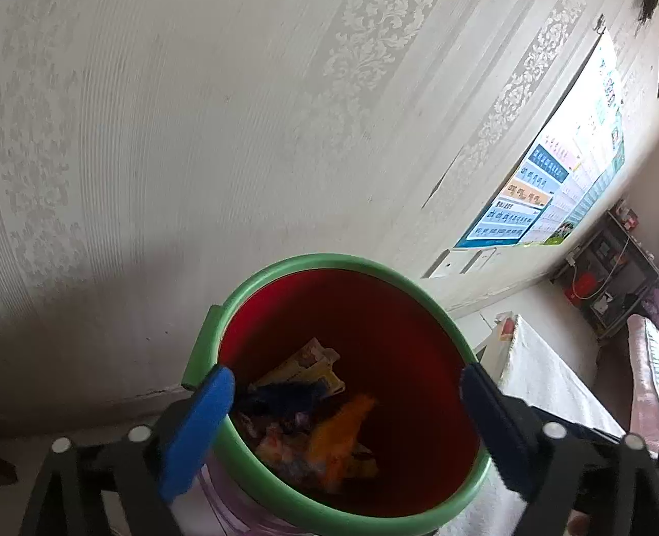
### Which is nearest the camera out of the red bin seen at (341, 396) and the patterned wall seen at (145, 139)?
patterned wall

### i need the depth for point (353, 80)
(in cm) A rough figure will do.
25

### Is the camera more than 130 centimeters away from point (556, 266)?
Yes.

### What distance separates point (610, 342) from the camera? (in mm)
1553

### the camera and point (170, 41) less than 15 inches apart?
Yes.

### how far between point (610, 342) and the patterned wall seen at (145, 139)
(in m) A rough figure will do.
2.63

